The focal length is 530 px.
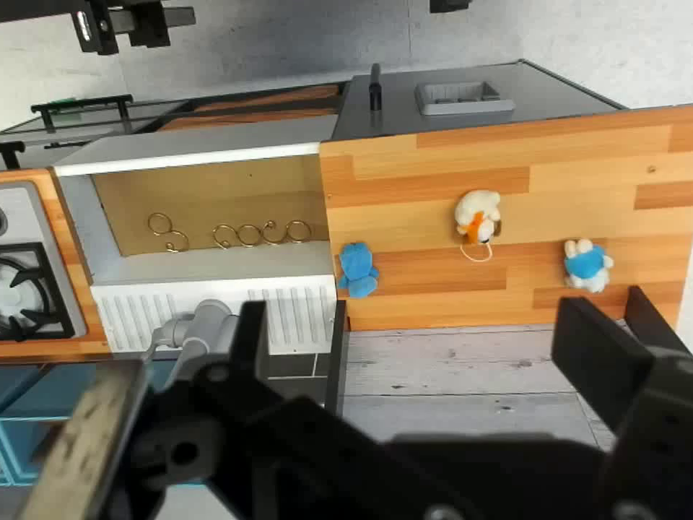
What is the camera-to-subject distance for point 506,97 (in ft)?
2.32

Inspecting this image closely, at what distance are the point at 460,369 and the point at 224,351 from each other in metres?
0.28

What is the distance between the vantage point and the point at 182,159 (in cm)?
62.3

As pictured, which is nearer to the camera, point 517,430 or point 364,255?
point 517,430

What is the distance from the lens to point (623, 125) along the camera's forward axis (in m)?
0.55

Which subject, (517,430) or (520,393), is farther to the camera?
(520,393)

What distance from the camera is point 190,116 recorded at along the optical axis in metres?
0.91

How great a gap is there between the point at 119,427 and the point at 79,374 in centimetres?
70.9

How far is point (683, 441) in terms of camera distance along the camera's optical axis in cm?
8.8

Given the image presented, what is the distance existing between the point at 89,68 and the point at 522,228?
1.00 m

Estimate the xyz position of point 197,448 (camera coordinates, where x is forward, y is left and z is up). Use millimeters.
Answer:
(112, 32, -40)

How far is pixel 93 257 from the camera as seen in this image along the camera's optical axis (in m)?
0.71

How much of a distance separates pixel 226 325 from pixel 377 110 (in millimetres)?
351

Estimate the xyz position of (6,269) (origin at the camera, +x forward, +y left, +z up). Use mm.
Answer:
(681, 447, -12)

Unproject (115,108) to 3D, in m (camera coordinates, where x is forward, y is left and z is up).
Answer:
(1.037, 0.459, 0.301)

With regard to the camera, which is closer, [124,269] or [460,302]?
[460,302]

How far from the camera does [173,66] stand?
3.684ft

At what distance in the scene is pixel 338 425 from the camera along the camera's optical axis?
9.0cm

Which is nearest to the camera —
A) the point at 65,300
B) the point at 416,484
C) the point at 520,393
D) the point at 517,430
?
the point at 416,484

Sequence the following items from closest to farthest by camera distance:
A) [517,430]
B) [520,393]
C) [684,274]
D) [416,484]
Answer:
1. [416,484]
2. [517,430]
3. [520,393]
4. [684,274]

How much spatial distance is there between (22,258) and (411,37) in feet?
2.65

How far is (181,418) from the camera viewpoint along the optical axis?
108mm

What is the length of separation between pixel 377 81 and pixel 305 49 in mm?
336
